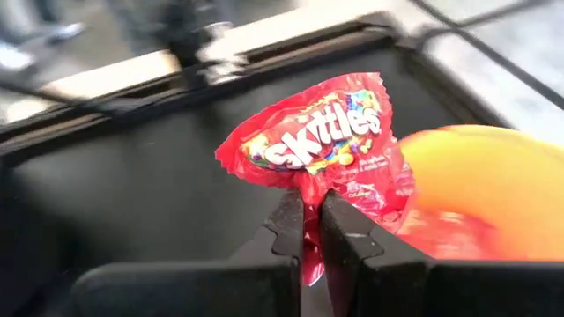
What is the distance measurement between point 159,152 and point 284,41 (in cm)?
30.5

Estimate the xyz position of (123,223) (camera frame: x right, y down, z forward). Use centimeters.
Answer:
(-20.9, 8.8, 37.8)

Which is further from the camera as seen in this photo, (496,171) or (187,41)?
(187,41)

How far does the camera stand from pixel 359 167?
0.104 meters

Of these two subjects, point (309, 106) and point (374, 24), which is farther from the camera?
point (374, 24)

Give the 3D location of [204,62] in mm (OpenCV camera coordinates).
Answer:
(-120, -149, 448)

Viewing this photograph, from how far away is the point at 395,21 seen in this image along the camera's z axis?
1.800ft

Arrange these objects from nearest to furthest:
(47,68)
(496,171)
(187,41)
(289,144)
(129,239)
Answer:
(289,144) → (496,171) → (129,239) → (187,41) → (47,68)

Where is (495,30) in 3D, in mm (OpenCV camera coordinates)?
(1370, -808, 1809)

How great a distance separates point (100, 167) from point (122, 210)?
0.099 metres

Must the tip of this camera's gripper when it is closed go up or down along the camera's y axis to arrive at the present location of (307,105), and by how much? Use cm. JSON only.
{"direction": "up", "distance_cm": 3.7}

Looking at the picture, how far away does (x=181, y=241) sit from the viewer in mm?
354

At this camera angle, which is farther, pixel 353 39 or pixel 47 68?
pixel 47 68

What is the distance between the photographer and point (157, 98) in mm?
487

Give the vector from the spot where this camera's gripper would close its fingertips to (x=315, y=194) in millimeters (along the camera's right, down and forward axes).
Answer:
(1, -6, -11)

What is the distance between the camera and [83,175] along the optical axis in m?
0.433

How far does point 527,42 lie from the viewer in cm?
170.8

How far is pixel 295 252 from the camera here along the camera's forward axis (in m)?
0.063

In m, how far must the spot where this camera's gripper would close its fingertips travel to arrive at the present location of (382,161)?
0.032

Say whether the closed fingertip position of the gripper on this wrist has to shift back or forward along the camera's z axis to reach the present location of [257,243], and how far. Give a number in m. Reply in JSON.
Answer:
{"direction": "back", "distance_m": 0.044}

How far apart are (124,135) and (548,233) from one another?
1.799ft

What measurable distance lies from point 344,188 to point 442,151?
0.172m

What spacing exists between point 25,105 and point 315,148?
0.622m

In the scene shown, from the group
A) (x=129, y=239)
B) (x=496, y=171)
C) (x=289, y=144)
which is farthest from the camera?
(x=129, y=239)

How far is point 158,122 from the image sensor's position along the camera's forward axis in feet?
1.581

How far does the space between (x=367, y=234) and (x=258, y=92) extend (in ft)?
1.470

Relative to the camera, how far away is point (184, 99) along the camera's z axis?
48.7cm
